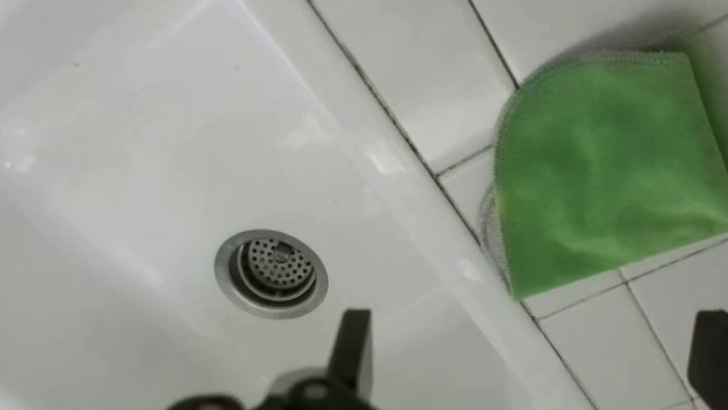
* **the folded green cloth width across:** 106 mm
* **nearer of the folded green cloth and the white sink:** The folded green cloth
